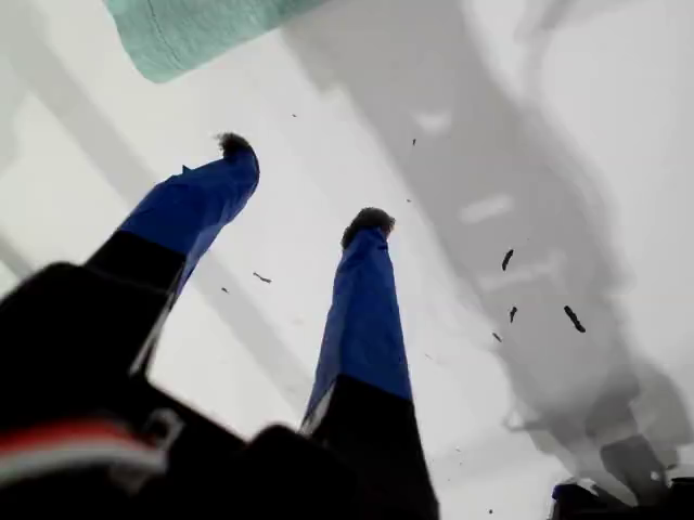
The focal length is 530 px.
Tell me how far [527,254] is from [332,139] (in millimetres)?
95

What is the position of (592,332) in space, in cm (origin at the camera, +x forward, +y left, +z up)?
(23.5, -10.9, -3.2)

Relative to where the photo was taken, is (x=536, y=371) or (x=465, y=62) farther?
(x=536, y=371)

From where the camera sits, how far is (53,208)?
0.32m

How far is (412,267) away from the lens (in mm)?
250

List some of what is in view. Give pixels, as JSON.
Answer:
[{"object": "tshirt", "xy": [184, 33]}]

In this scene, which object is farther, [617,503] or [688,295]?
[617,503]

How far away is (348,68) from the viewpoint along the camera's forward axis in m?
0.20

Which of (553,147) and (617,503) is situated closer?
(553,147)

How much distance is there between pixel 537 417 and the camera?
0.28 metres

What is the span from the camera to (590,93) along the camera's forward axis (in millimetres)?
178

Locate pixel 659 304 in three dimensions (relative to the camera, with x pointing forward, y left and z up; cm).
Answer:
(21.5, -12.6, -1.8)

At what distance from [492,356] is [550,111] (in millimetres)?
128

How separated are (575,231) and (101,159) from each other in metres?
0.23

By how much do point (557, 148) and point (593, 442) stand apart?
6.55 inches

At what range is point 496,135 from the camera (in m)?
0.20

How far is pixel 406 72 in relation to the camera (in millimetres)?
197

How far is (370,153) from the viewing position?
8.73 inches
